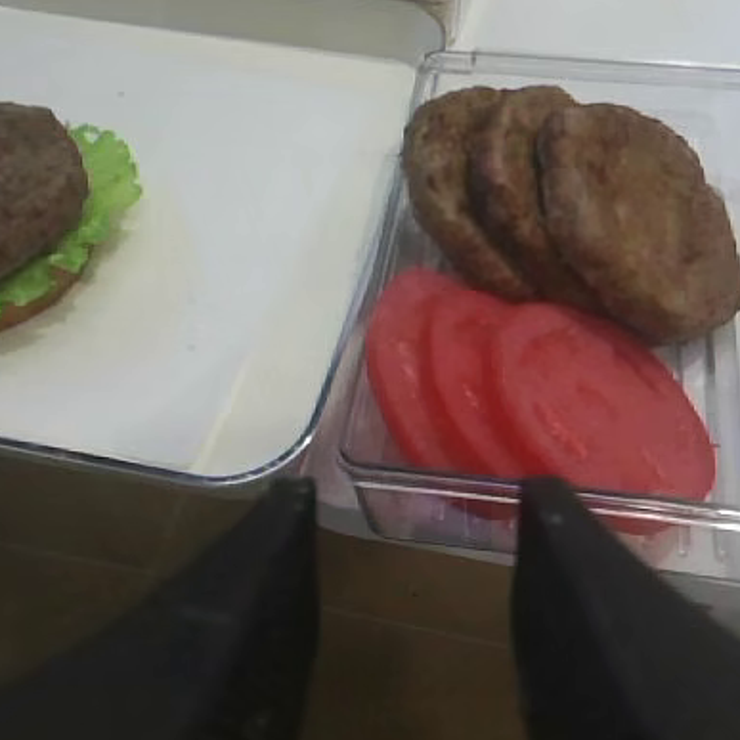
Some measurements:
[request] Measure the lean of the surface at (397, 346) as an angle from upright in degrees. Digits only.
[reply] 75
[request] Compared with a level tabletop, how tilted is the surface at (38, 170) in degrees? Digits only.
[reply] 5
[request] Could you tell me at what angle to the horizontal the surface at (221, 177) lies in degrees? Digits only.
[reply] 0
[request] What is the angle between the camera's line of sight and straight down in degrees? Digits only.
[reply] 36
